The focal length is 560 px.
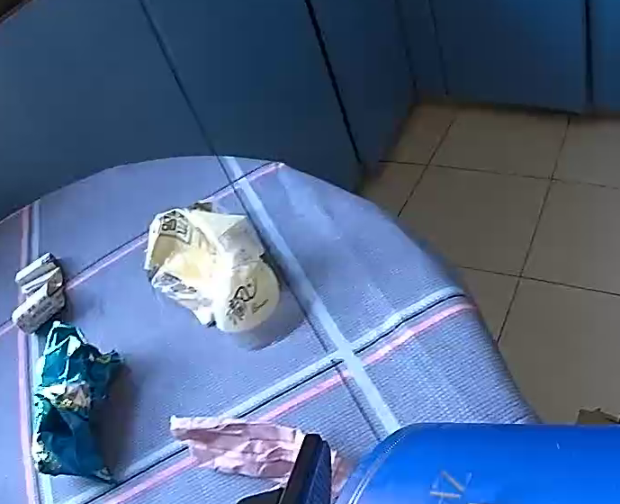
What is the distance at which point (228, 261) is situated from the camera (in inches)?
9.97

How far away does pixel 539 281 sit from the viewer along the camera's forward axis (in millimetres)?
949

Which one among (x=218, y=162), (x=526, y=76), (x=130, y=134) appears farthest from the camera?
(x=526, y=76)

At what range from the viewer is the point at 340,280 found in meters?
0.259

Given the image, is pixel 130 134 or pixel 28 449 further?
pixel 130 134

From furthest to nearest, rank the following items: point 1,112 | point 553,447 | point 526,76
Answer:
point 526,76 > point 1,112 > point 553,447

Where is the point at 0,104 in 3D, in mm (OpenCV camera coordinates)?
(-351, -171, 538)

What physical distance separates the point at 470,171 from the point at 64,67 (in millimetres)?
904

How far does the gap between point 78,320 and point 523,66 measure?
120.4 cm

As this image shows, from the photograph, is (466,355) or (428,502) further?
(466,355)

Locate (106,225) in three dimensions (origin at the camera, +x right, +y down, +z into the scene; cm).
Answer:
(-14.1, -2.1, 36.8)

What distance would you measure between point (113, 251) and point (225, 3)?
607 millimetres

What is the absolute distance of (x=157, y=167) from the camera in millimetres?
396

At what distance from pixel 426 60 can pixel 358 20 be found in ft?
0.941

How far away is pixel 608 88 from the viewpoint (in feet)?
3.699

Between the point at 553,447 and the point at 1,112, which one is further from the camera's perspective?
the point at 1,112

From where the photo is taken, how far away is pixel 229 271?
25.1 centimetres

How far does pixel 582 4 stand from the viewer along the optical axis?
3.340ft

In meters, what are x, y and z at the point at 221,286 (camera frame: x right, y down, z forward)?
(-0.041, 0.015, 0.254)

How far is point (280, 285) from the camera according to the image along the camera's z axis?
27.0 cm

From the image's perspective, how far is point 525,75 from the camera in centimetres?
122.4

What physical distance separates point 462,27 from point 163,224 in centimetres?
115.4

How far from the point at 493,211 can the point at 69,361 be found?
3.294 feet
